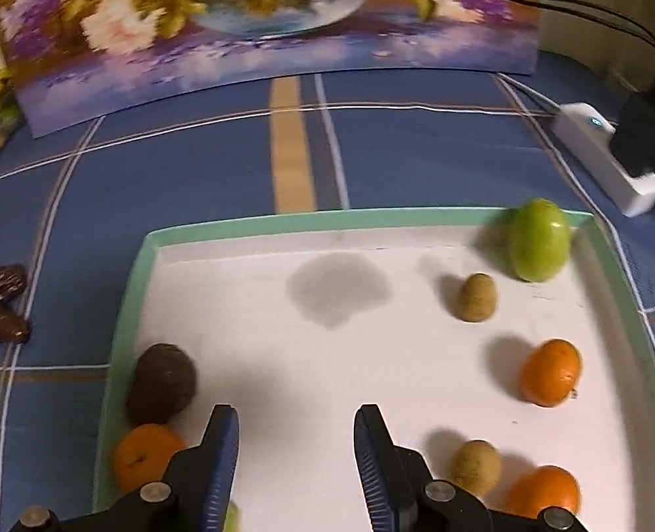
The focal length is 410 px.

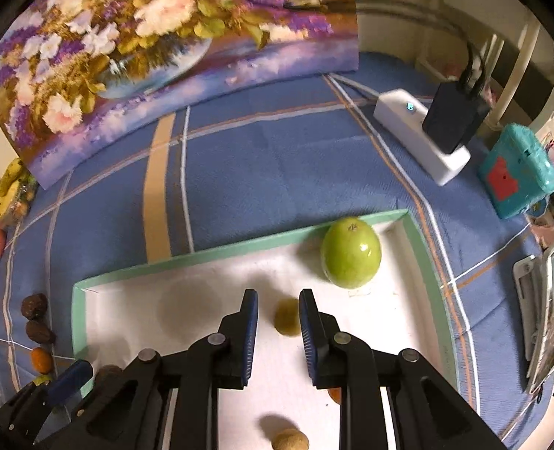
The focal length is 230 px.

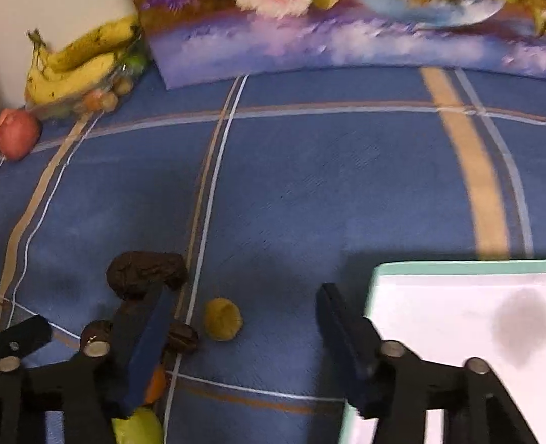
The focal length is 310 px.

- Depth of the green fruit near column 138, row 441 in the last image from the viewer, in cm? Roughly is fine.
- It's 13 cm away.
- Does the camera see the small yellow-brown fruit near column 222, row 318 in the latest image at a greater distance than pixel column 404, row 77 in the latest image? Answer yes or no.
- No.
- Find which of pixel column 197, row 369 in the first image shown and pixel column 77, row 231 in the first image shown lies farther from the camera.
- Pixel column 77, row 231 in the first image shown, by depth.
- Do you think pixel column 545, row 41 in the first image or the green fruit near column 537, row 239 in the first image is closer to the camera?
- The green fruit near column 537, row 239 in the first image is nearer the lens.
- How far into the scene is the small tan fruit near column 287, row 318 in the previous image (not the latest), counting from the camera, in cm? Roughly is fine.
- It's about 14 cm away.
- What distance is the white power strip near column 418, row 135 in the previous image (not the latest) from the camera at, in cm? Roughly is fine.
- It's roughly 18 cm from the lens.
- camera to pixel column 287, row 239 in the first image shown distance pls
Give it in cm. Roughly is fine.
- It's about 24 cm away.
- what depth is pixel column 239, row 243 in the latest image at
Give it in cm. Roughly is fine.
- Somewhere near 21 cm.
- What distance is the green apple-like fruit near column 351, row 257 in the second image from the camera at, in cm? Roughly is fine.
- 12 cm from the camera.
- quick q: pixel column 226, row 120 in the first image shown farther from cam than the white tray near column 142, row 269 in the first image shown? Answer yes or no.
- Yes.
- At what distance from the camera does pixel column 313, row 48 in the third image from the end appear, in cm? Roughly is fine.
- Roughly 36 cm from the viewpoint.
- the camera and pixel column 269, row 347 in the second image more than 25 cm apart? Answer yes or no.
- No.
